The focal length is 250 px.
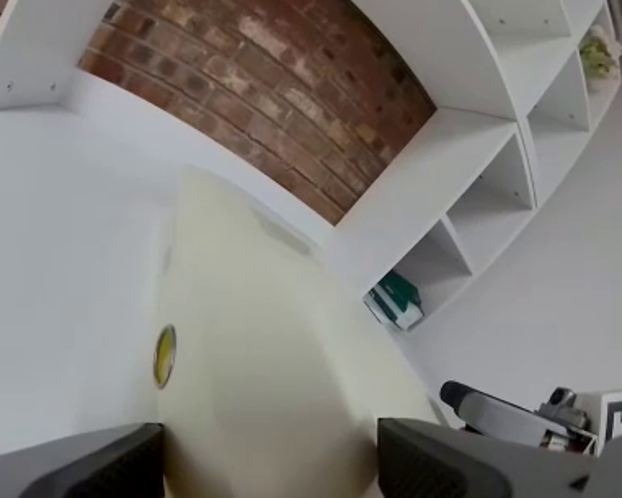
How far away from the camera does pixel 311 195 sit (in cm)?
70.6

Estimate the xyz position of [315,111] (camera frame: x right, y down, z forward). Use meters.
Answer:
(0.019, -0.342, 0.599)

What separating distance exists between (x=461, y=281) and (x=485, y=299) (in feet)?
0.722

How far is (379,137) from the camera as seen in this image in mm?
685

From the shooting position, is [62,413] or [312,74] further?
[312,74]

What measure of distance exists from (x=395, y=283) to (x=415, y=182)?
25.0cm

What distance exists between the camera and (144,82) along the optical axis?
432 mm

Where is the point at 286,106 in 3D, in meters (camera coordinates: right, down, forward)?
(-0.050, -0.343, 0.571)

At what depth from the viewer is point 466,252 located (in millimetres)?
550

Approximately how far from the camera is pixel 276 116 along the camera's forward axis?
575 mm

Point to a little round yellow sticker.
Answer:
(164, 355)

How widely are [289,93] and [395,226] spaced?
39.0 cm

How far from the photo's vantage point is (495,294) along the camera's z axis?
73.6 cm

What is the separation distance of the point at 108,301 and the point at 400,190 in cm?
57.8

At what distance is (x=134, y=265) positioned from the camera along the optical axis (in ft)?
0.652

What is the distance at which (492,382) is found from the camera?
0.593 metres

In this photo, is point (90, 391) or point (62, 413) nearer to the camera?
point (62, 413)
